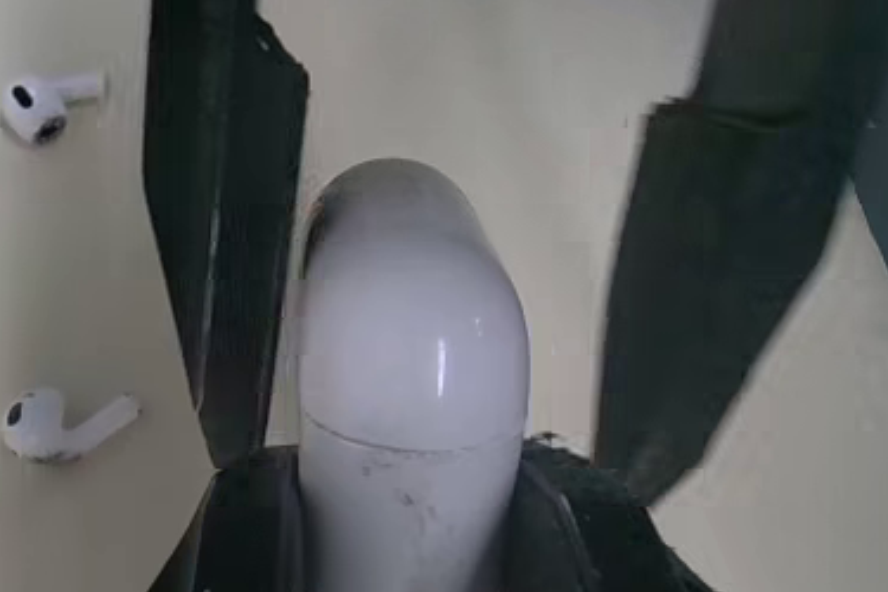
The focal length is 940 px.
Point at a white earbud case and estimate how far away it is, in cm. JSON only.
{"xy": [413, 420], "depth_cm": 7.7}
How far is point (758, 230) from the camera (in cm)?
9.5
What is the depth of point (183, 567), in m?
0.07
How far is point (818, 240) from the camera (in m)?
0.10
